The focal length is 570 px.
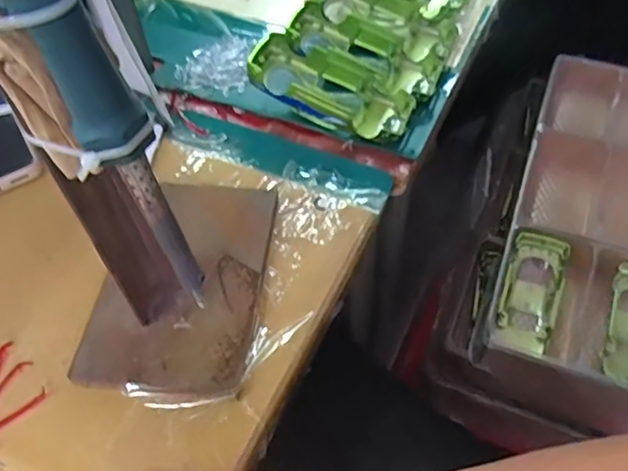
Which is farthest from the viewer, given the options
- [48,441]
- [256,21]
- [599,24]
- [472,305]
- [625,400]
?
[599,24]

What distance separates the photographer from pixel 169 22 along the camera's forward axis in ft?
1.811

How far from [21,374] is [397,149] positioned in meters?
0.300

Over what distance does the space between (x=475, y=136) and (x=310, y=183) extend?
102.3cm

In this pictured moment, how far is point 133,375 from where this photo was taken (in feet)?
1.066

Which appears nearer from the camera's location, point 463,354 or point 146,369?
point 146,369

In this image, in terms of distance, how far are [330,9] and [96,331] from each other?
0.361 metres

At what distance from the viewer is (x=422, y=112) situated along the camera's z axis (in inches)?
18.33

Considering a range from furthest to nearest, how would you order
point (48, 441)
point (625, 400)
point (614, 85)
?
point (614, 85)
point (625, 400)
point (48, 441)

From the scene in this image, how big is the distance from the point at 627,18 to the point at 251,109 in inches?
37.00

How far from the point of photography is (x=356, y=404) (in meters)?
0.453

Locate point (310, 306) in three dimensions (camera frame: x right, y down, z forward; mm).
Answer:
(-2, 45, 361)

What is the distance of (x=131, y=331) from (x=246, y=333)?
6.9cm

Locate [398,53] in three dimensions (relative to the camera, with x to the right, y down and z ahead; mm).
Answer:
(73, -158, 493)

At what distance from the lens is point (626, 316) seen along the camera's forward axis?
56.6 centimetres

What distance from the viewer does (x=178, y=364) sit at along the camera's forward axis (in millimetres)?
330

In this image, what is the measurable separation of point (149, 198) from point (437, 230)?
123.9 cm

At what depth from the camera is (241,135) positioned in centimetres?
45.6

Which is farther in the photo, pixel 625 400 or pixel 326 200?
pixel 625 400

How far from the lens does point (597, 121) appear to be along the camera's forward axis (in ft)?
2.409

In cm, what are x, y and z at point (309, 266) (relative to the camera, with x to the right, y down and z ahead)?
(-0.3, 2.0, 38.0)

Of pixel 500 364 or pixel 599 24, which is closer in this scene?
pixel 500 364

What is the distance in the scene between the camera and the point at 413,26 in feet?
1.723
